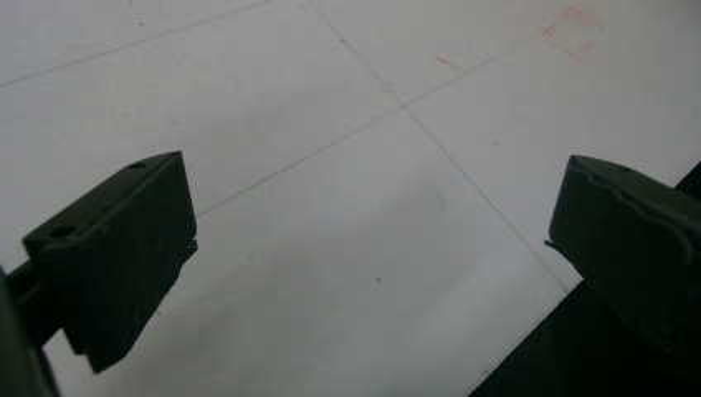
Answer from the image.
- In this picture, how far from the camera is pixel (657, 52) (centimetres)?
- 22.5 cm.
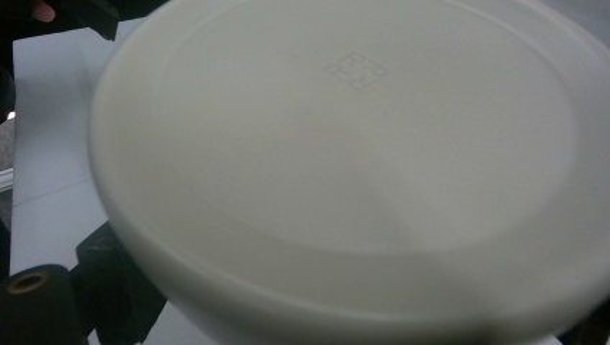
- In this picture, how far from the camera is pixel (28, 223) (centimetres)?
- 20.8 cm.
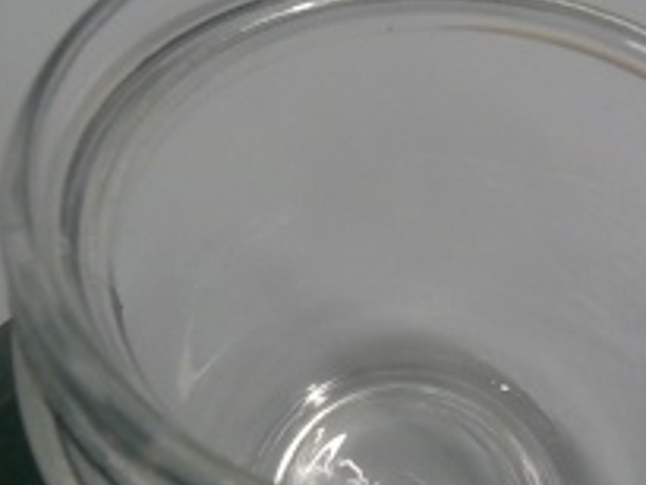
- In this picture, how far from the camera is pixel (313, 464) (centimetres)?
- 13.9 cm.
